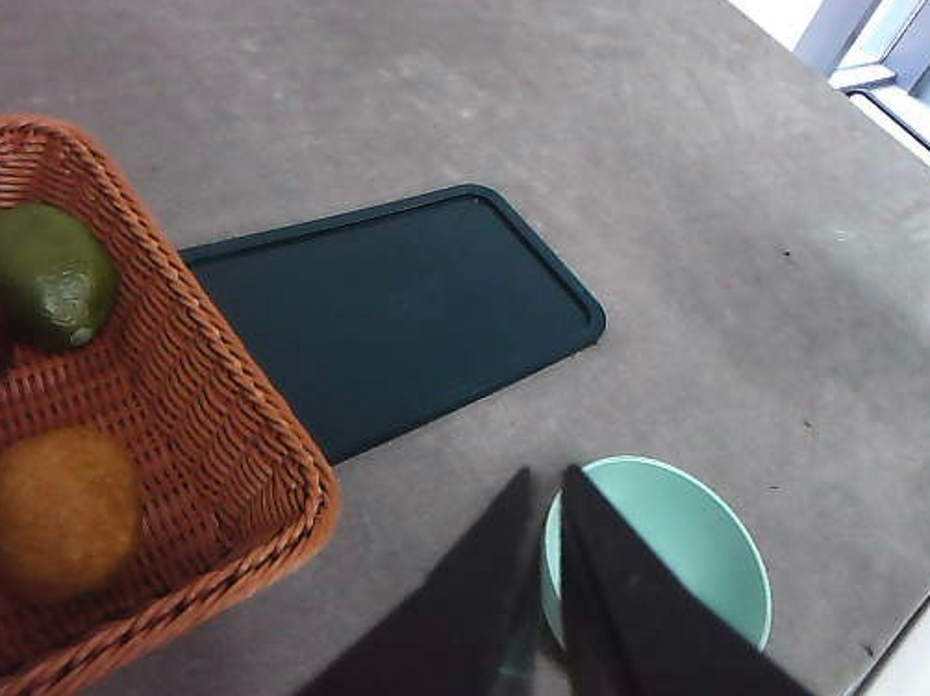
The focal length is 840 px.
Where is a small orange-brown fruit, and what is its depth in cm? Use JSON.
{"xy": [58, 508], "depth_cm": 32.2}
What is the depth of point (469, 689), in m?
0.073
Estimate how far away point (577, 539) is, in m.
0.099
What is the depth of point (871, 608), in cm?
50.8
